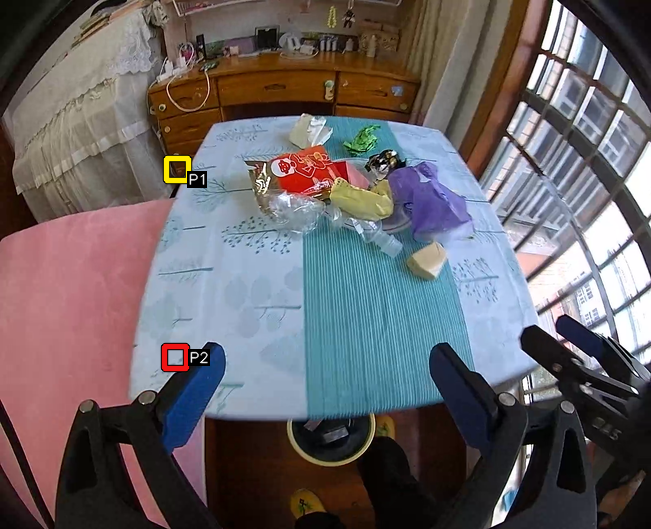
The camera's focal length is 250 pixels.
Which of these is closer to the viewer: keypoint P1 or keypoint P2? keypoint P2
